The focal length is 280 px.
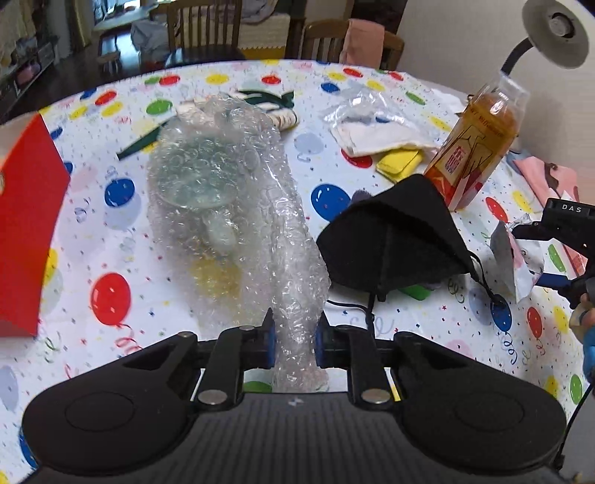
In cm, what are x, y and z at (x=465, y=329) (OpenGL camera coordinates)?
(16.8, -8.1, -22.9)

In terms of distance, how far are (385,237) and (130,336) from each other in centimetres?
22.4

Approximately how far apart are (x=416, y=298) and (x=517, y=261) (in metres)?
0.10

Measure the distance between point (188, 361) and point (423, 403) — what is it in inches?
2.60

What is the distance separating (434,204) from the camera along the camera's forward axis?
0.741 feet

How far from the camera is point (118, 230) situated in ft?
0.76

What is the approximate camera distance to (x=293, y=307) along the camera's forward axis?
0.11 meters

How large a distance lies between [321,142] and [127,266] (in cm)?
26.9

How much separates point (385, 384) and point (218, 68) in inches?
21.85

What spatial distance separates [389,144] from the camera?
1.067ft

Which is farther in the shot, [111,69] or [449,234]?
[111,69]

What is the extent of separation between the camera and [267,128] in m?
0.13

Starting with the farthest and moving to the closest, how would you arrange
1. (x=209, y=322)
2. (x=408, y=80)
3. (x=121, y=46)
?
1. (x=121, y=46)
2. (x=408, y=80)
3. (x=209, y=322)

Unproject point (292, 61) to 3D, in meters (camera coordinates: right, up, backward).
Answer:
(-0.004, 0.388, -0.487)

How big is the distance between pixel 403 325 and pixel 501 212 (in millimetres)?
274

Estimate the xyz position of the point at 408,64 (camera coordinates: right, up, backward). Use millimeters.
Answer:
(459, 733, -868)

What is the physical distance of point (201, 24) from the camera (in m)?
1.17

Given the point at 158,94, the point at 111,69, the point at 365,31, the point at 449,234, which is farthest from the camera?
the point at 111,69

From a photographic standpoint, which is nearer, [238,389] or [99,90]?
[238,389]

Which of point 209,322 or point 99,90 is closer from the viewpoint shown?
point 209,322

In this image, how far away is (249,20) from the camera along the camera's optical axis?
4.122 feet

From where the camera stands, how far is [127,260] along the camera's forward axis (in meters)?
0.22

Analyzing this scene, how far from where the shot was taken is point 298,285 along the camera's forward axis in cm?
11.4
